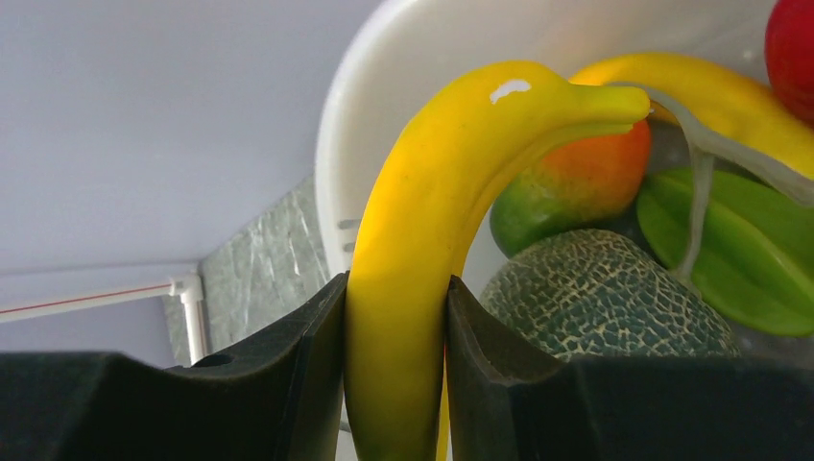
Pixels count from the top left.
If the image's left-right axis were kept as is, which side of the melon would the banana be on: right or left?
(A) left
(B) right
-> (A) left
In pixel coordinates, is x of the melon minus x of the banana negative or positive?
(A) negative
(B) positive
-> (B) positive
